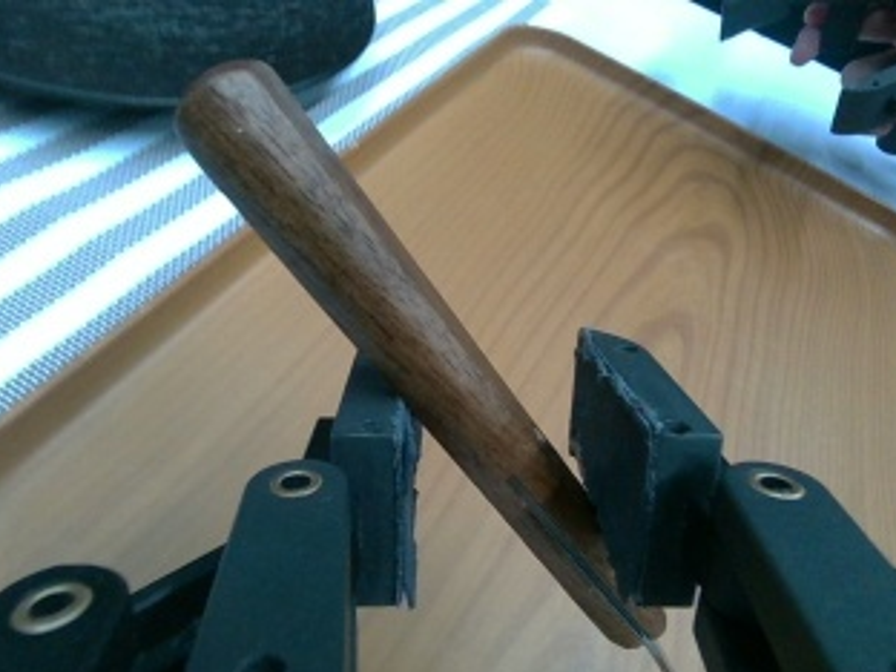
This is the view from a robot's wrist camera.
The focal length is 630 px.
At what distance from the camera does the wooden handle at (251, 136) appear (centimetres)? Close to 7.1 cm.
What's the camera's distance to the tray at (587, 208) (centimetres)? Maybe 27.6 cm.
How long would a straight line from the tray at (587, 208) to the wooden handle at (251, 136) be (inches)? Close to 8.9 in.
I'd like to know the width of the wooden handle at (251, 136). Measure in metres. Looks like 0.012 m.
